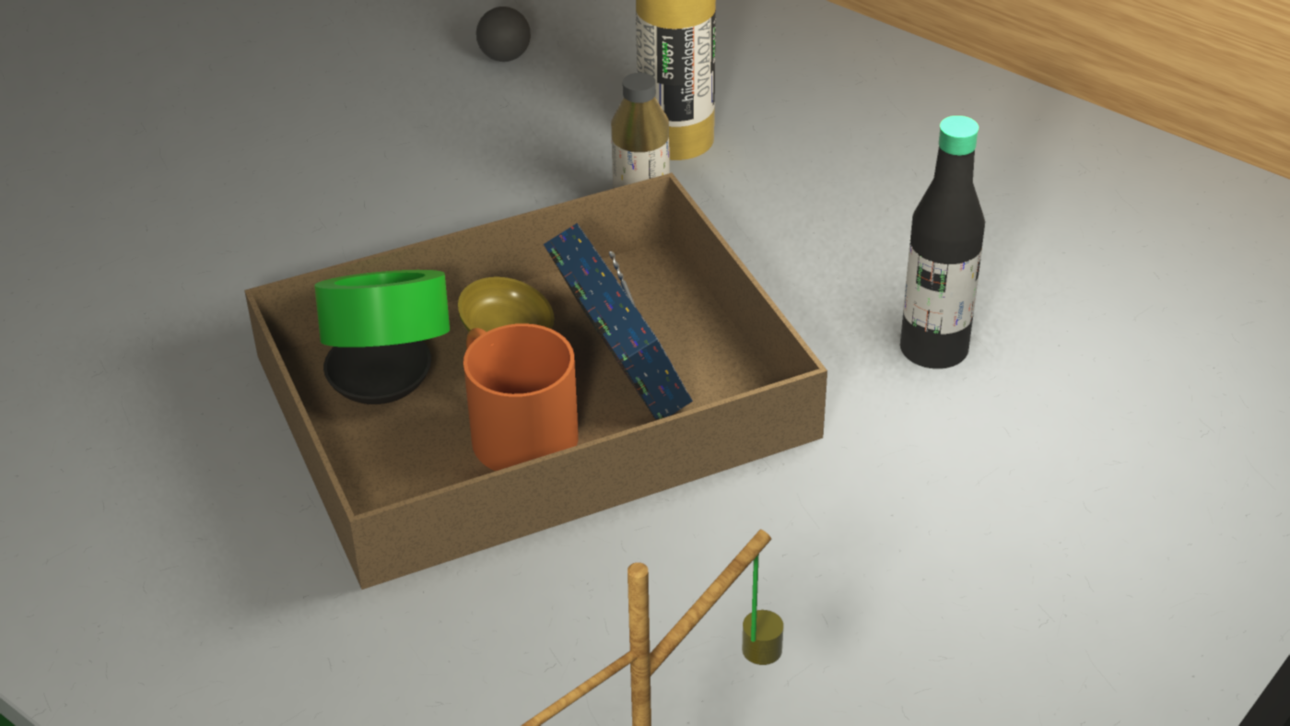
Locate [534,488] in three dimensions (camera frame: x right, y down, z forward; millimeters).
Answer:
(-85, 97, 1470)

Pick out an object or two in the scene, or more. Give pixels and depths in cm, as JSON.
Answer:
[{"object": "box", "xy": [618, 322], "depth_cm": 155.3}]

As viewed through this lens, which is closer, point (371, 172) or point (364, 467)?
point (364, 467)

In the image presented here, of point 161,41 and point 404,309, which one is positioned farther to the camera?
point 161,41

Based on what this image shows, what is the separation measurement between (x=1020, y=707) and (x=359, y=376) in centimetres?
62.6

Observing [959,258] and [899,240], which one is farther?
[899,240]

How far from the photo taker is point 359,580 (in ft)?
4.772

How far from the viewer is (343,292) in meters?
1.548

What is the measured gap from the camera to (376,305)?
5.066 feet

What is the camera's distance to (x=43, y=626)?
143.6 cm

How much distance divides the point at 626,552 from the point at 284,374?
31.3cm

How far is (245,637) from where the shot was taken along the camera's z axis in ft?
4.677

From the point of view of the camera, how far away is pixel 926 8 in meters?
2.016

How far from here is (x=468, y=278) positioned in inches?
67.13

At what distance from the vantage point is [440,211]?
1.820 metres

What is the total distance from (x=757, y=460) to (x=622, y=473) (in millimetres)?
125

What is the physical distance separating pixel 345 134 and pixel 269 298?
0.343 metres

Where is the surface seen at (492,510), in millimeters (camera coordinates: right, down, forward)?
(-118, 114, 1466)
